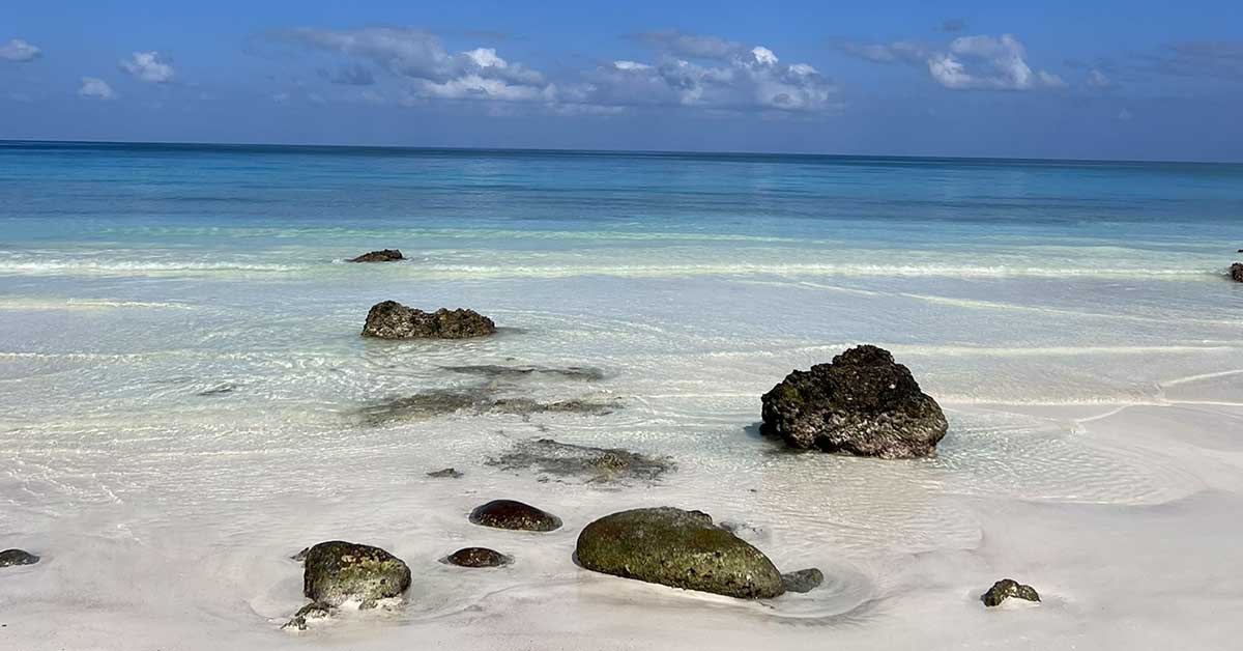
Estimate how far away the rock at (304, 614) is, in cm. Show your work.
Edges: (283, 629), (328, 606)
Real size ≈ 25.3 cm
Size in pixels = sqrt((328 - 283)^2 + (629 - 606)^2) = 51 px
Focal length ≈ 1070 px
Depth = focal length * real size / size in pixels = 1070 * 25.3 / 51 = 530.8 cm
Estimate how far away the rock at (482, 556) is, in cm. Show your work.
Edges: (444, 560), (512, 560)
Real size ≈ 39.0 cm
Size in pixels = 512 - 444 = 68 px
Depth = focal length * real size / size in pixels = 1070 * 39.0 / 68 = 613.7 cm
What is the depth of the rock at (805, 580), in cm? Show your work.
Edges: (783, 585), (823, 577)
Real size ≈ 23.5 cm
Size in pixels = sqrt((823 - 783)^2 + (585 - 577)^2) = 41 px
Depth = focal length * real size / size in pixels = 1070 * 23.5 / 41 = 613.3 cm
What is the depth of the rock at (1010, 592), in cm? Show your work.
Edges: (979, 598), (1038, 592)
Real size ≈ 31.6 cm
Size in pixels = sqrt((1038 - 979)^2 + (598 - 592)^2) = 59 px
Depth = focal length * real size / size in pixels = 1070 * 31.6 / 59 = 573.1 cm
